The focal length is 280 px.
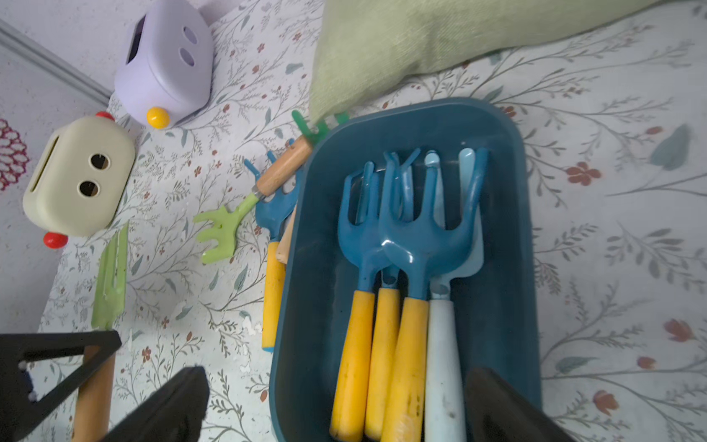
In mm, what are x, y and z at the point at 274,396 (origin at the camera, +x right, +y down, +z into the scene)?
(-57, 115, 193)

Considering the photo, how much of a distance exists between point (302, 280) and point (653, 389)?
22.9cm

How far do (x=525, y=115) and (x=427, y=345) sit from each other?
0.197 metres

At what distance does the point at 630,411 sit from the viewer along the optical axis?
17.5 centimetres

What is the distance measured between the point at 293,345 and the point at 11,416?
17.5 centimetres

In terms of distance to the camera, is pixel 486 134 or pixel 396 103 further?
pixel 396 103

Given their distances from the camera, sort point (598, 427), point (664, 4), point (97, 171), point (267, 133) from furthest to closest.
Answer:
point (97, 171)
point (267, 133)
point (664, 4)
point (598, 427)

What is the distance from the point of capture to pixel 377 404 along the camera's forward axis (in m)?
0.203

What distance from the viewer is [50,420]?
394mm

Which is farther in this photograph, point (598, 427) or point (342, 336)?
point (342, 336)

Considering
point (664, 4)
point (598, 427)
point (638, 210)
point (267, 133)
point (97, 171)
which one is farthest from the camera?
point (97, 171)

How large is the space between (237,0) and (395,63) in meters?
0.507

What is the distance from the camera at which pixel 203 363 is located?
1.024ft

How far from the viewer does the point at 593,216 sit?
21.0 centimetres

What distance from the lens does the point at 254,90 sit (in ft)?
1.403

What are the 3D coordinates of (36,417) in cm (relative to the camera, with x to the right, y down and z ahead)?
(-20.5, 11.8, 16.6)

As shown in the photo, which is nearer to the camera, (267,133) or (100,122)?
(267,133)

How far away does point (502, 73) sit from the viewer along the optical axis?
0.888 ft

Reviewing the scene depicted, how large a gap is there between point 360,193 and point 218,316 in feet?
0.717

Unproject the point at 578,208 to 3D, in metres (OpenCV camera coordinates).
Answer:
(0.163, -0.009, 0.216)

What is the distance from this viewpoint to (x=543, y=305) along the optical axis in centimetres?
20.6

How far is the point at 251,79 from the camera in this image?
1.440ft

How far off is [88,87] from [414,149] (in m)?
0.881
